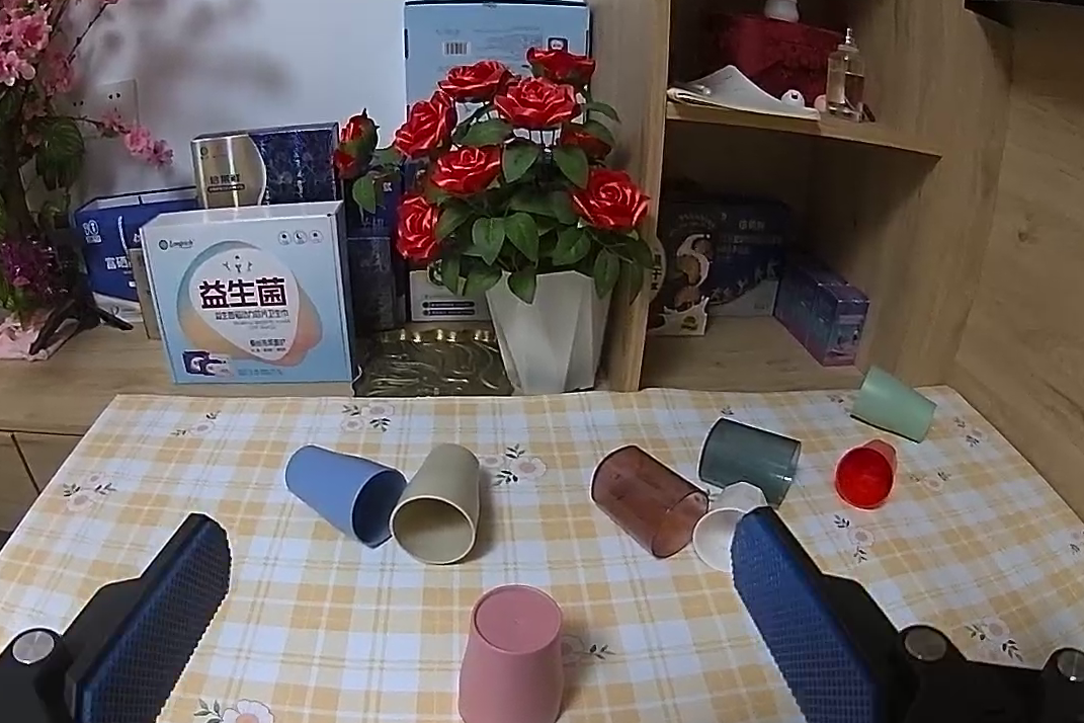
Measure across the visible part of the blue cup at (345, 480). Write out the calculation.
Physical span ~ 6.3 cm
Opposite edges: (330, 522), (355, 455)
Apparent span = sqrt((355 - 330)**2 + (522 - 455)**2) = 72 px
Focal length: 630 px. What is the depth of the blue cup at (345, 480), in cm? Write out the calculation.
Depth = focal length * physical span / apparent span = 630 * 6.3 / 72 = 55.1 cm
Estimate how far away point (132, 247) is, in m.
0.96
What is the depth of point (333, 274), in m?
0.79
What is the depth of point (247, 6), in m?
0.89
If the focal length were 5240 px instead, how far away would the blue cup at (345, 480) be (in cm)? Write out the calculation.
Depth = focal length * physical span / apparent span = 5240 * 6.3 / 72 = 458.5 cm
